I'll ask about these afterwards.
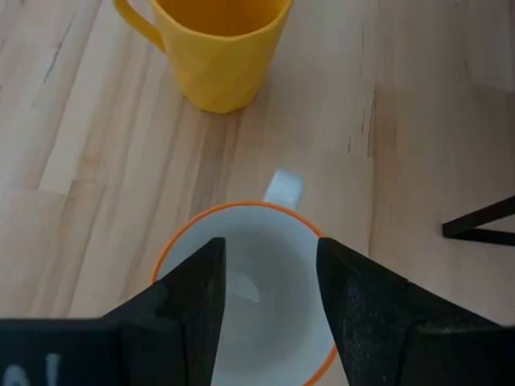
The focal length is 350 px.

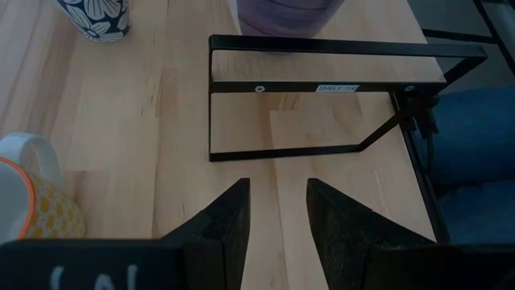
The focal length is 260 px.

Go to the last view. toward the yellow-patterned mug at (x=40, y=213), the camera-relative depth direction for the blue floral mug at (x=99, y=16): closer
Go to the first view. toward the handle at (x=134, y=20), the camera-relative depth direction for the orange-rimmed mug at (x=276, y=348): farther
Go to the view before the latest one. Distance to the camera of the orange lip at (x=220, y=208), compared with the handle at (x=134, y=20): closer.
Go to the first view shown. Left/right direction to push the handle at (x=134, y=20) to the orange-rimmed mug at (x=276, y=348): right.
